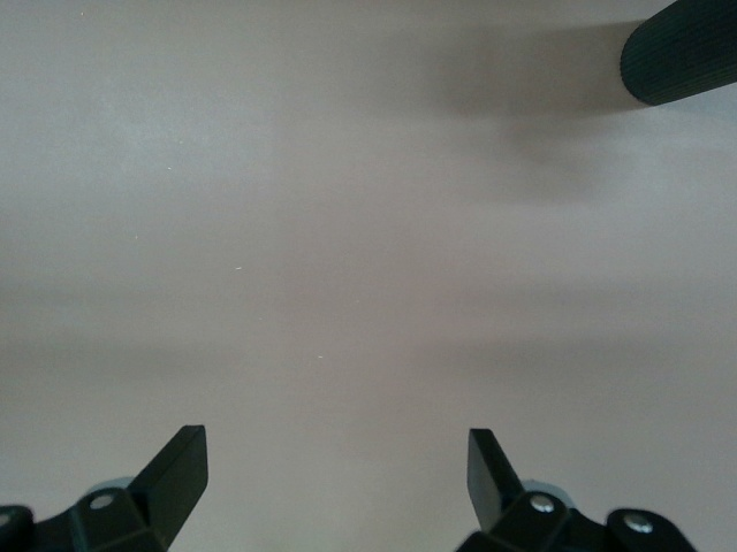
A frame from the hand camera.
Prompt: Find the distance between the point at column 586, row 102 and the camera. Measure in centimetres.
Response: 51.7 cm

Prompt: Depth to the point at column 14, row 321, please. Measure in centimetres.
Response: 56.6 cm

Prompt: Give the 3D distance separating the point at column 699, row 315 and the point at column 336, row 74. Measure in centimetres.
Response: 54.3 cm

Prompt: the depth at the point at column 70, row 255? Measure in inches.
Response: 21.7 in

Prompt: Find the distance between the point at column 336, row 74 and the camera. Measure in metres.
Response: 0.511 m

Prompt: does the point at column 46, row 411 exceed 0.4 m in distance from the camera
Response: yes

